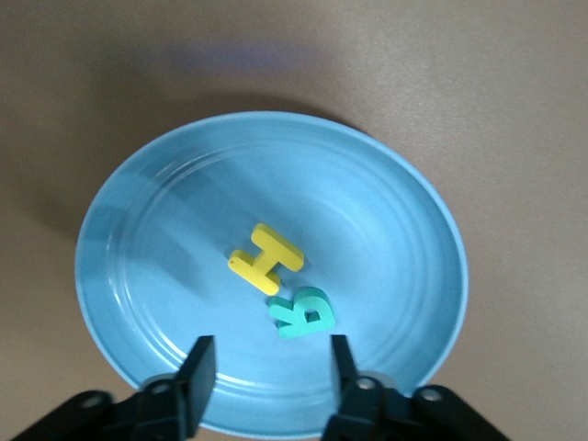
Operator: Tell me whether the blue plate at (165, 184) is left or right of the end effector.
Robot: left
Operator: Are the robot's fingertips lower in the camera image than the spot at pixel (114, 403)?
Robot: no
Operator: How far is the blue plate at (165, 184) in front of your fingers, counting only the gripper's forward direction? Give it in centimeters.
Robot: 1.4 cm
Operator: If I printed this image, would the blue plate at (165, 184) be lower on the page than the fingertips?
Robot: no
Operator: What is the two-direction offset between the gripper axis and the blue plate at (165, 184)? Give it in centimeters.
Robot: left by 5.1 cm and up by 7.7 cm
